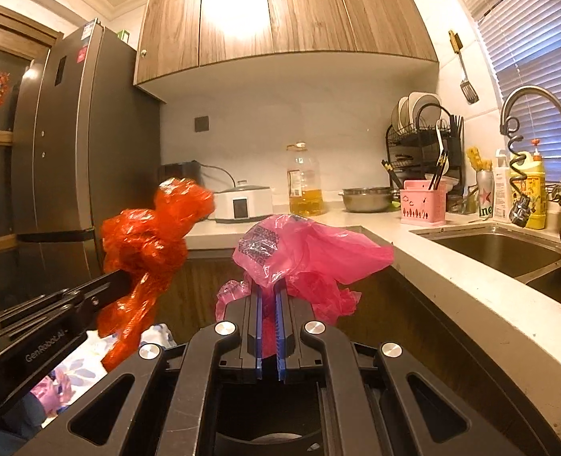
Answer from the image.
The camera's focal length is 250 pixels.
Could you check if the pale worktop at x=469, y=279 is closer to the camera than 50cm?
Yes
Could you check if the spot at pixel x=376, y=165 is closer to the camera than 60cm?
No
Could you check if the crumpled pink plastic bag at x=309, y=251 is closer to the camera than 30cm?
Yes
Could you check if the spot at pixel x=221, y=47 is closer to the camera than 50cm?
No
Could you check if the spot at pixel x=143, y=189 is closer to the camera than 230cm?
Yes
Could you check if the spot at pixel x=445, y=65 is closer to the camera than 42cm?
No
